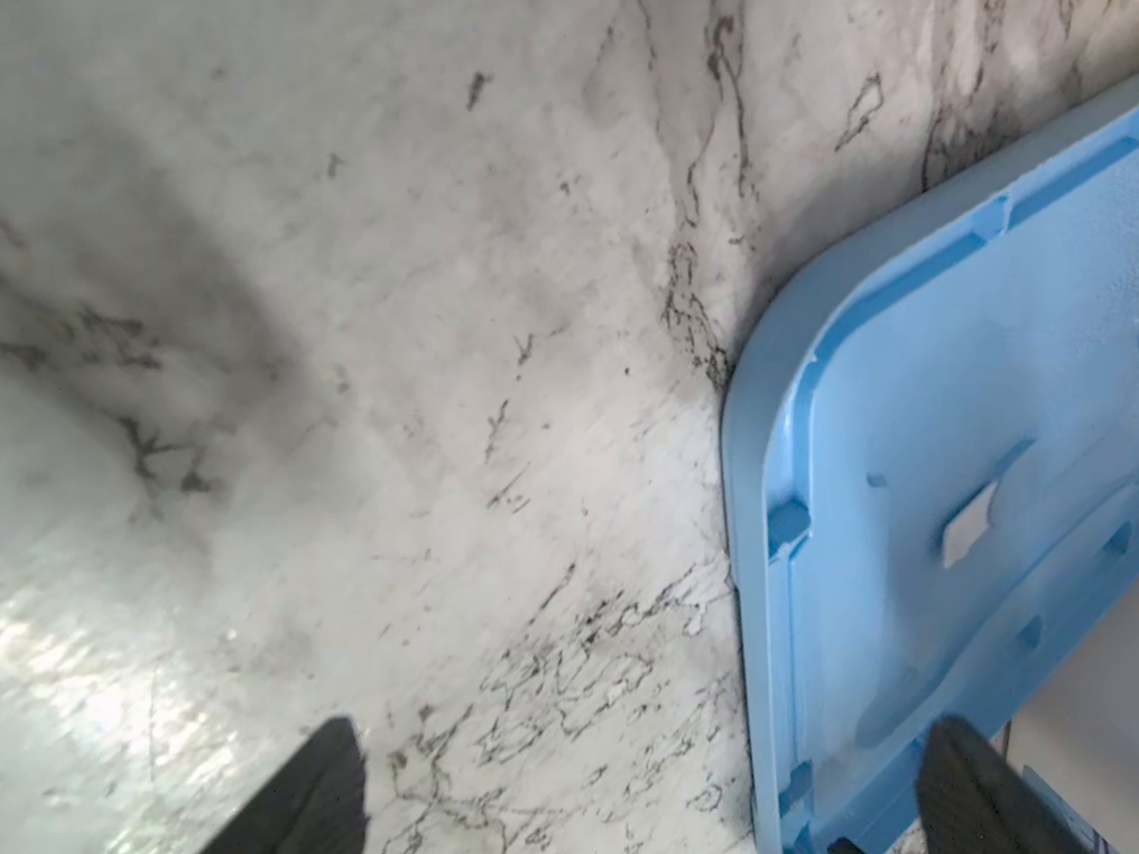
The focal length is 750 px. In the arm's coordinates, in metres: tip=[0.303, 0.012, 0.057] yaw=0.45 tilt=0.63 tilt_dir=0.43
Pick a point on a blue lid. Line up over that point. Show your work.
Blue lid: at (999, 380)
Spot straight below the gripper: (456, 529)
Offset right in the image ≈ 0.165 m
Offset up in the image ≈ -0.025 m, after correcting for the viewing angle (in raw pixels, the point is above the landing spot)
Image right, in the arm's axes = (cos(yaw), sin(yaw)) = (cos(0.45), sin(0.45)) = (0.900, 0.435)
Image up, in the arm's axes = (-sin(yaw), cos(yaw)) = (-0.435, 0.900)
Move = offset right * image right + offset up * image up = 0.165 * (0.900, 0.435) + (-0.025) * (-0.435, 0.900) = (0.159, 0.049) m
Target = tip + move = (0.303, 0.012) + (0.159, 0.049) = (0.462, 0.061) m
Length of the move = sqrt(0.159^2 + 0.049^2) = 0.166 m
Lined up already (within 0.02 m)? 0.166 >= 0.02, so no
